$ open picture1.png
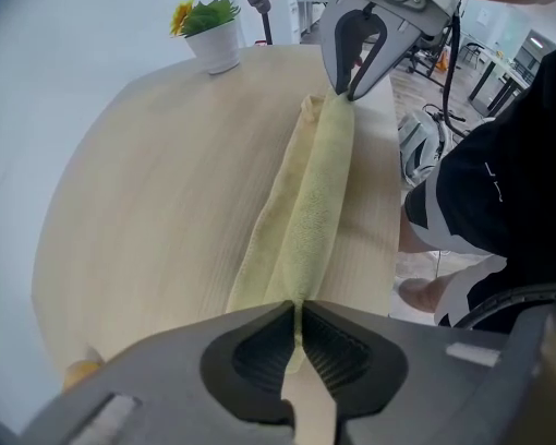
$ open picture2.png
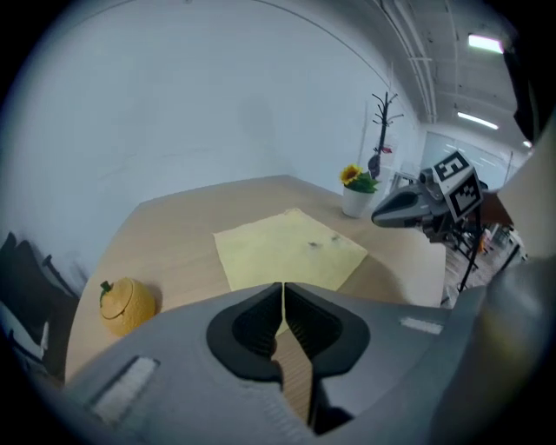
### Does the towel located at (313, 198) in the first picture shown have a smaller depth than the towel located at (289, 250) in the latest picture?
Yes

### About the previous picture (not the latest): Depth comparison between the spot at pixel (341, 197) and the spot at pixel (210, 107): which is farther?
The spot at pixel (210, 107)

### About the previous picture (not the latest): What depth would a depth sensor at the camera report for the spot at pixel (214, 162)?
~18 cm

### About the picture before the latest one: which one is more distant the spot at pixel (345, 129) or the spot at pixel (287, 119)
The spot at pixel (287, 119)

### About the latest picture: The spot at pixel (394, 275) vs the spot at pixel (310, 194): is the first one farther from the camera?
No

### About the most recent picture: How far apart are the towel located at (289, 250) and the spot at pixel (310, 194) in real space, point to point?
~38 cm

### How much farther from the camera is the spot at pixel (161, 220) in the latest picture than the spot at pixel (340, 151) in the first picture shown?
24 cm

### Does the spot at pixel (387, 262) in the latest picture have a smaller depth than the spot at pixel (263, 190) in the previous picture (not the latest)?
No

